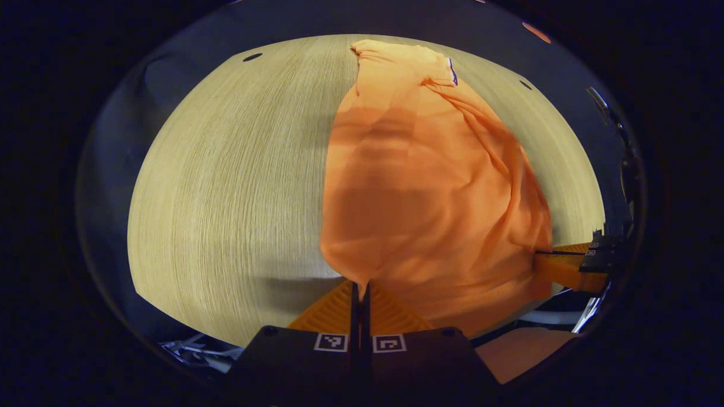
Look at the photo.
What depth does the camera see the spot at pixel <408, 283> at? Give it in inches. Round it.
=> Around 5 in.
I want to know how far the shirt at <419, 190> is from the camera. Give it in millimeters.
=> Looks like 163 mm.
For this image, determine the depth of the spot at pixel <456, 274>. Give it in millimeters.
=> The depth is 141 mm.
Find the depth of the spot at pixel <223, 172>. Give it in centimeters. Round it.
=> The spot at pixel <223, 172> sits about 15 cm away.
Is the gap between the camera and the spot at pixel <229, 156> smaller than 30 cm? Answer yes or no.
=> Yes
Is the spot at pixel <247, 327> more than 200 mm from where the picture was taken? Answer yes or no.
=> No
